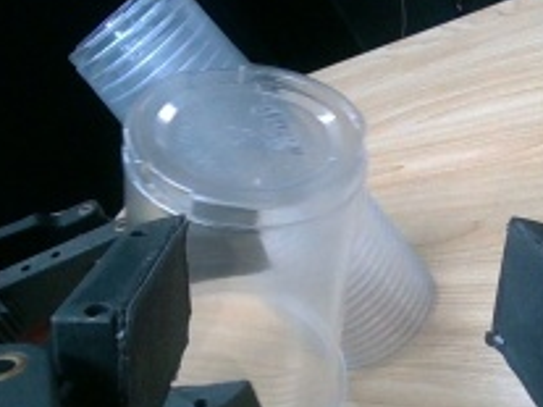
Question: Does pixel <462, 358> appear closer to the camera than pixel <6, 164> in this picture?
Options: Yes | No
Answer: Yes

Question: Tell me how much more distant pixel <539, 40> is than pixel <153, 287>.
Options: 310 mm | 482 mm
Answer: 310 mm

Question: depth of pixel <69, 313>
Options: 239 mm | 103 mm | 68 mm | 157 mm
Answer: 68 mm

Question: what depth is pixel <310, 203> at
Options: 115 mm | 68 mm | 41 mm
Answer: 115 mm

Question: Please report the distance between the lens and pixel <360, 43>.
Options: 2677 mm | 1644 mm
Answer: 1644 mm

